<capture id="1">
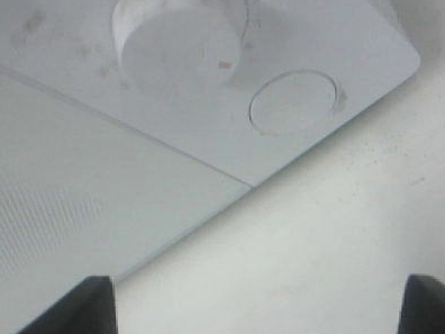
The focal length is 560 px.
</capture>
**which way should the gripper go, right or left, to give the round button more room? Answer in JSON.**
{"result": "left"}

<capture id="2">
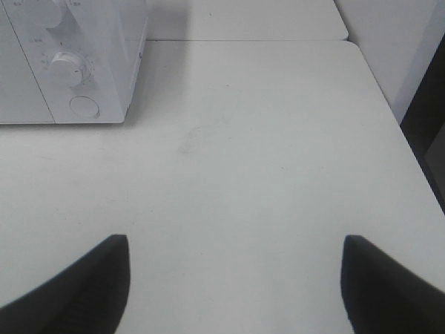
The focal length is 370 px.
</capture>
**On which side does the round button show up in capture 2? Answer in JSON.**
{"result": "left"}

